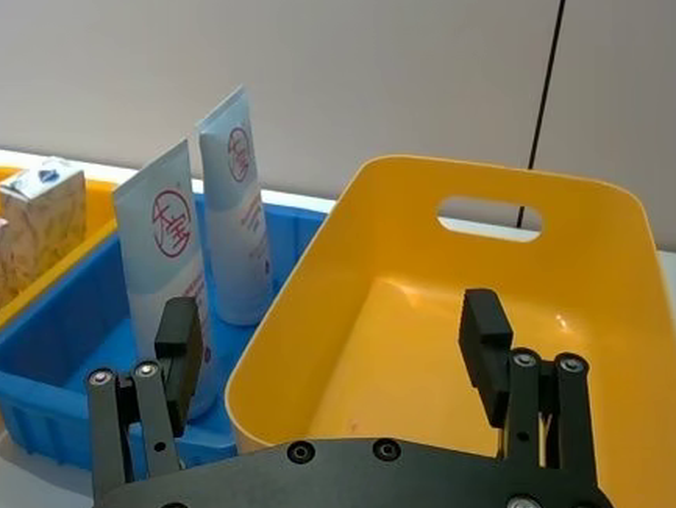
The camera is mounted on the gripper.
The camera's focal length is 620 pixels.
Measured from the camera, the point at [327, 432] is 382 mm away.
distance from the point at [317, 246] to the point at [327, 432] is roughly 116 mm
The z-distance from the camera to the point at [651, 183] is 587 mm.
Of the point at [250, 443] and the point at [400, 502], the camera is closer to the point at [400, 502].
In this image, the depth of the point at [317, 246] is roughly 364 mm.
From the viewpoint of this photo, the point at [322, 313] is 388 mm away.
